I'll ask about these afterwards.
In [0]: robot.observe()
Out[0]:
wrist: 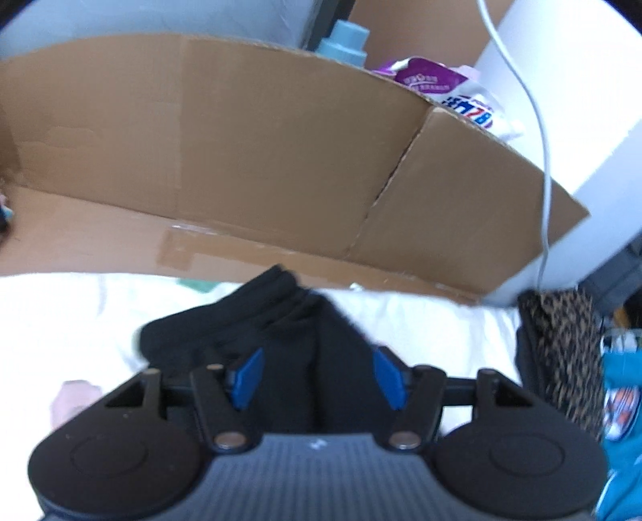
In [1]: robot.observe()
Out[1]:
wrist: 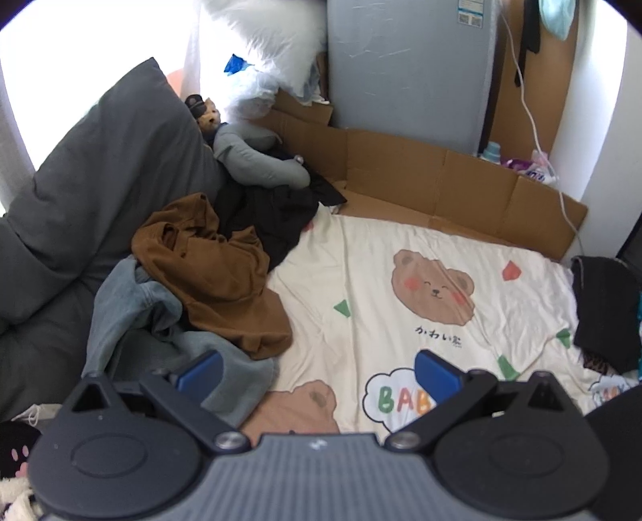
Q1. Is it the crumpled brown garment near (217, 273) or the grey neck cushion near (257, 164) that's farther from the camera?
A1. the grey neck cushion

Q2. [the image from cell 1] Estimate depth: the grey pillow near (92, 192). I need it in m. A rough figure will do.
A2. approx. 0.43 metres

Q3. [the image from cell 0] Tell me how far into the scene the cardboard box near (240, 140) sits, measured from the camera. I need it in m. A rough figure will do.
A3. approx. 0.22 metres

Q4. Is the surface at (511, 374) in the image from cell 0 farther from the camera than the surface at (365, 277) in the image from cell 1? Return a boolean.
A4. false

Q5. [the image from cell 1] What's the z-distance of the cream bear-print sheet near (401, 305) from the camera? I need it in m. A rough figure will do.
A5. approx. 0.61 metres

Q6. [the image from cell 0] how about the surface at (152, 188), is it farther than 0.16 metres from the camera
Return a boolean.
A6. true

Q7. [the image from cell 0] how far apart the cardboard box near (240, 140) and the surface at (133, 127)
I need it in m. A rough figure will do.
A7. approx. 0.11 metres

